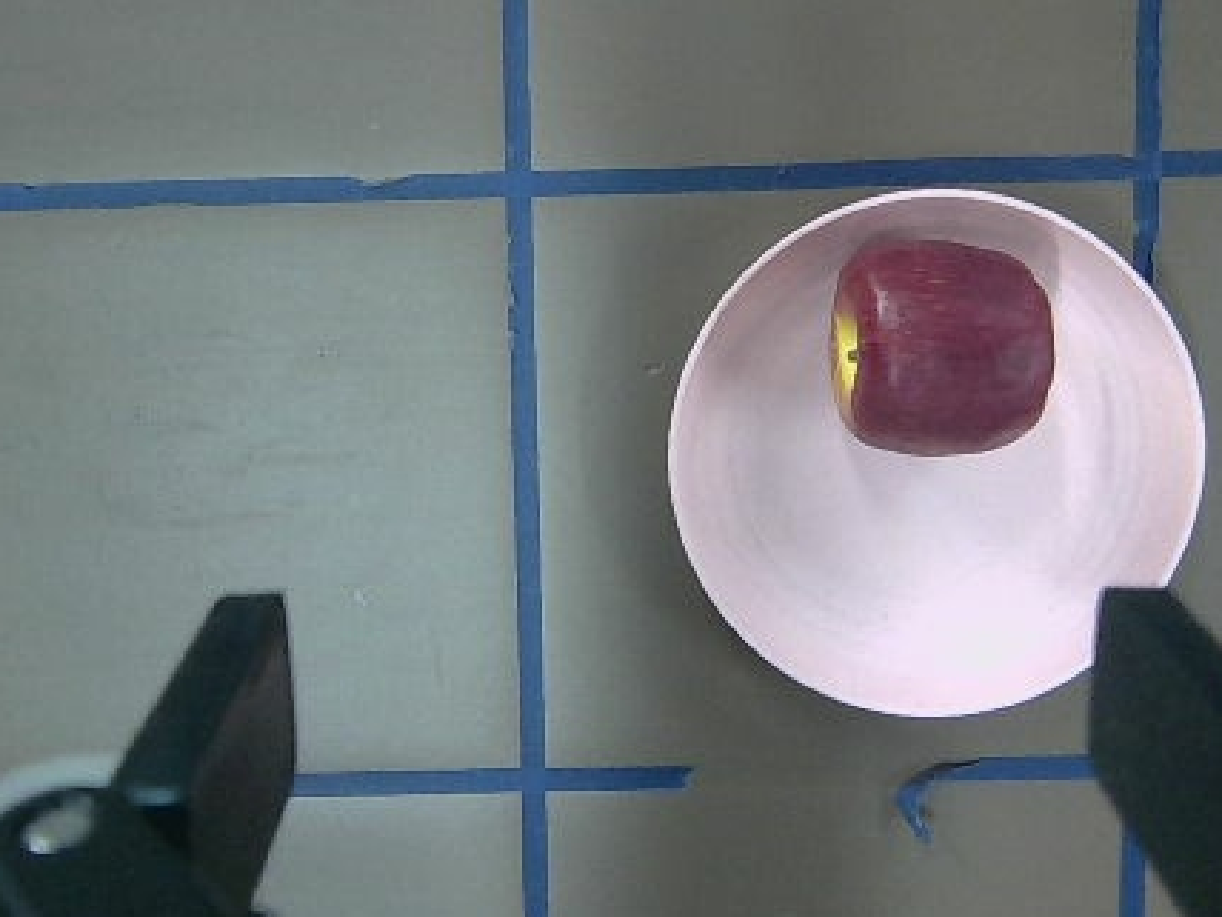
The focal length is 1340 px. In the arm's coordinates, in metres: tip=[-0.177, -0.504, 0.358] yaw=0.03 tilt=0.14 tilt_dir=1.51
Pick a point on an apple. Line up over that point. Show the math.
Apple: pixel (940, 327)
Spot straight below the gripper: (633, 346)
Gap right in the image ~ 0.099 m
Gap up in the image ~ 0.012 m
Image right, in the arm's axes = (cos(yaw), sin(yaw)) = (cos(0.03), sin(0.03)) = (1.000, 0.030)
Image up, in the arm's axes = (-sin(yaw), cos(yaw)) = (-0.030, 1.000)
Move = gap right * image right + gap up * image up = 0.099 * (1.000, 0.030) + 0.012 * (-0.030, 1.000) = (0.099, 0.015) m
Target = tip + move = (-0.177, -0.504) + (0.099, 0.015) = (-0.078, -0.489) m
Length of the move = sqrt(0.099**2 + 0.015**2) = 0.100 m
Lined up before the move (within 0.02 m)? 0.100 >= 0.02, so no
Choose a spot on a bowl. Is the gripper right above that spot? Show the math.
Bowl: pixel (915, 584)
Spot straight below the gripper: (633, 346)
Gap right in the image ~ 0.107 m
Gap up in the image ~ -0.093 m
Image right, in the arm's axes = (cos(yaw), sin(yaw)) = (cos(0.03), sin(0.03)) = (1.000, 0.030)
Image up, in the arm's axes = (-sin(yaw), cos(yaw)) = (-0.030, 1.000)
Move = gap right * image right + gap up * image up = 0.107 * (1.000, 0.030) + (-0.093) * (-0.030, 1.000) = (0.110, -0.090) m
Target = tip + move = (-0.177, -0.504) + (0.110, -0.090) = (-0.067, -0.594) m
Length of the move = sqrt(0.110**2 + (-0.090)**2) = 0.142 m
Lined up (within 0.02 m)? 0.142 >= 0.02, so no
